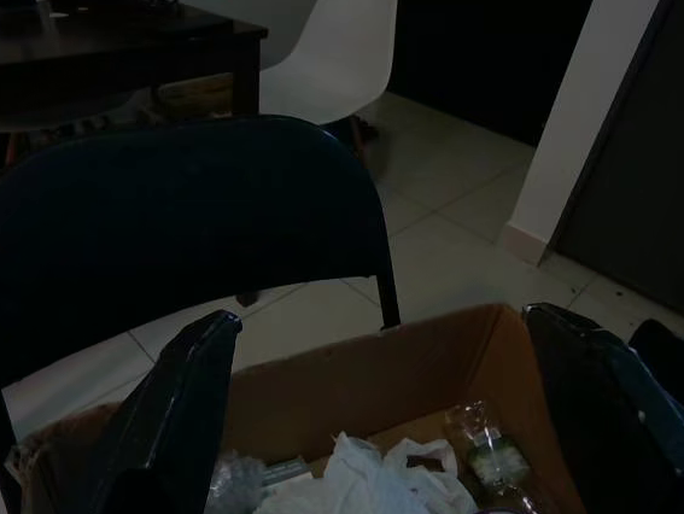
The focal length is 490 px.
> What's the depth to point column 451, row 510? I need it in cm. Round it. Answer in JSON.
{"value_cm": 48}
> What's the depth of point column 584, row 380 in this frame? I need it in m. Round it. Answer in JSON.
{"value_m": 0.09}
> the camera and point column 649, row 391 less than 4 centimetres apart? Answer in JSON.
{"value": false}
